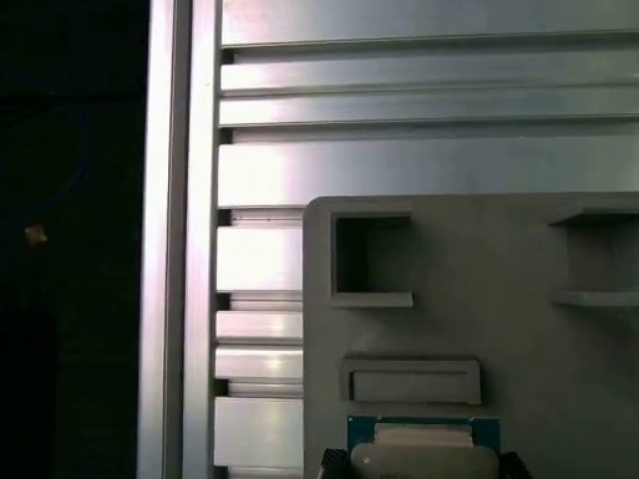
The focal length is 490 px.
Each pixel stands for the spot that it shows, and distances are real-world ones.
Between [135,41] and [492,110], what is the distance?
1140mm

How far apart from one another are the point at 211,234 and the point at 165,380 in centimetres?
7.2

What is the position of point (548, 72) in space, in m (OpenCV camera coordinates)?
(0.105, -0.077, 0.218)

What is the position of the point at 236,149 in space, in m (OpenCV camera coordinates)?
(-0.040, -0.043, 0.238)

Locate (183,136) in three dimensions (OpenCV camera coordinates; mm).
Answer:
(-66, -51, 246)

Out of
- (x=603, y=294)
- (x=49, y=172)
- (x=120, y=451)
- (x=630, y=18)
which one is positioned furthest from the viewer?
(x=49, y=172)

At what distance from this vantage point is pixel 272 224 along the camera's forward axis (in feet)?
0.772

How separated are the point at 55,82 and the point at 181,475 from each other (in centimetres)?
119.6

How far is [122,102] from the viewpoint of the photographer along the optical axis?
115.1 centimetres

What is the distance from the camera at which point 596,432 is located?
0.199m

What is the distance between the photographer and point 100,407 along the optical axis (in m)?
1.100

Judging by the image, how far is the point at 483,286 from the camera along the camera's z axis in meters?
0.210

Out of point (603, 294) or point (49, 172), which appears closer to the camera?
point (603, 294)

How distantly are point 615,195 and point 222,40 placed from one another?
0.645 feet

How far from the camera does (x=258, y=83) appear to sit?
239 mm

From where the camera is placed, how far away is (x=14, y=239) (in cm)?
115.6

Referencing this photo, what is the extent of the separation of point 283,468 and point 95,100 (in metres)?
1.145

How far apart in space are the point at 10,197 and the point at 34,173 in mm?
77

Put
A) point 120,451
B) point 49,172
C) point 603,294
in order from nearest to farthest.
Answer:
point 603,294, point 120,451, point 49,172

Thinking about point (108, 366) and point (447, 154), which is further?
point (108, 366)

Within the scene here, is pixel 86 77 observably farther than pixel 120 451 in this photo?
Yes

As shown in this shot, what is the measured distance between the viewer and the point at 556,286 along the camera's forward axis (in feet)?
0.673

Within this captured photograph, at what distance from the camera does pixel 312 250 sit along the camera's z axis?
22.3 centimetres
